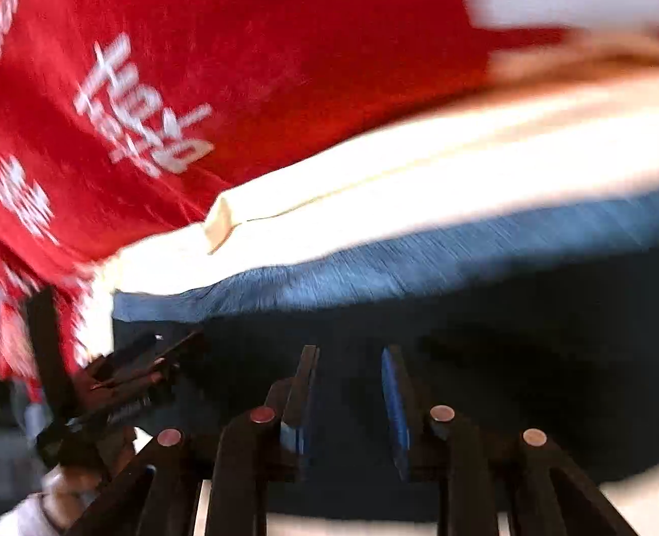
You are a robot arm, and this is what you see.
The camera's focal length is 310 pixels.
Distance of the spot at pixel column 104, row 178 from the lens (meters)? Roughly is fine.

Approx. 0.32 meters.

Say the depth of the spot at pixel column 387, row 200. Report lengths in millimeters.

Approx. 208 millimeters.

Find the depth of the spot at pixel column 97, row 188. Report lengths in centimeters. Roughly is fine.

Approx. 33 centimeters.

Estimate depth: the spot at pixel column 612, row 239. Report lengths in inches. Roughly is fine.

Approx. 5 inches.

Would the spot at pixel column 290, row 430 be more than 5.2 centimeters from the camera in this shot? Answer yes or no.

Yes.

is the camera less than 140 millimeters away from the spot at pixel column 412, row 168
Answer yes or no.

No.

